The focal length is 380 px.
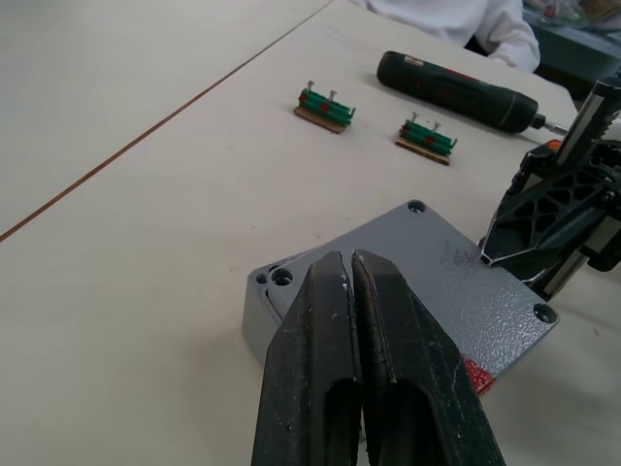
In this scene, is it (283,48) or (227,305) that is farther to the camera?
(283,48)

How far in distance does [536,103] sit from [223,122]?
322 millimetres

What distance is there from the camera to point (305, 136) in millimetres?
302

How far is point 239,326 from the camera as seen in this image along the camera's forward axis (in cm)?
17.6

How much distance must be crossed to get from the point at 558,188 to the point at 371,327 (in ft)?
0.459

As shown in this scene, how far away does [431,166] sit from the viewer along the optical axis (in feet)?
1.047

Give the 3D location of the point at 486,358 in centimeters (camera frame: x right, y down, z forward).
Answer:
(5.5, 4.0, 11.9)

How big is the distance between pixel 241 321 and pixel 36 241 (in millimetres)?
106

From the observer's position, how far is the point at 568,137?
0.567 feet

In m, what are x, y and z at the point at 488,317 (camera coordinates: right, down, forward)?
(0.060, 0.029, 0.129)

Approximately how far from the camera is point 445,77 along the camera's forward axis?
38.9cm

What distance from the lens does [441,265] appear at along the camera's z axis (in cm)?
14.1

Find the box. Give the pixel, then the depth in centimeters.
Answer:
[259, 309], 14.1 centimeters

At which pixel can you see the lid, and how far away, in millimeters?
(456, 282), 137 millimeters

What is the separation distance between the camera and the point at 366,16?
57.3 centimetres

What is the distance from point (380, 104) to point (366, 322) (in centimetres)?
33.9

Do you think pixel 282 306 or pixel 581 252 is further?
pixel 581 252

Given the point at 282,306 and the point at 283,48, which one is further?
the point at 283,48

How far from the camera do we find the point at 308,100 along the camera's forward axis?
0.315 m
